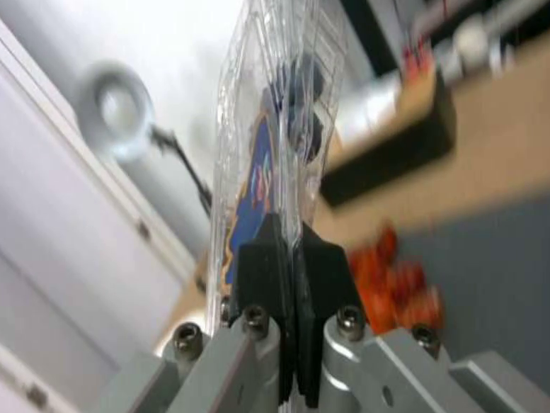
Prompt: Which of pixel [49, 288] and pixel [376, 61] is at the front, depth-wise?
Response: pixel [376, 61]

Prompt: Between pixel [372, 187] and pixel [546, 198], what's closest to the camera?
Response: pixel [546, 198]

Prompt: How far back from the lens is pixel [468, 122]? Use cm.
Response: 55.3 centimetres

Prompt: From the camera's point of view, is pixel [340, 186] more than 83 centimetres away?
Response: no

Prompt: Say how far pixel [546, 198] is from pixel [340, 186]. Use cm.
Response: 29.3 centimetres

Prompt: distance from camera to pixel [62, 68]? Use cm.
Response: 99.8 centimetres

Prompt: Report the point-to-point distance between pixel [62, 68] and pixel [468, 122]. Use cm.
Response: 106.0 centimetres

